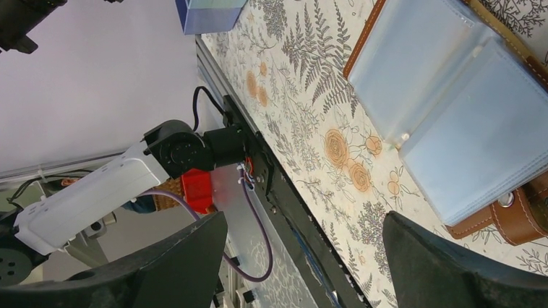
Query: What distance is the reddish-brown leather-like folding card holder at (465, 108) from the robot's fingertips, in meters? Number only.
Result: 0.107
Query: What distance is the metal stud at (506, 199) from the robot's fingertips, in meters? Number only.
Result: 0.108
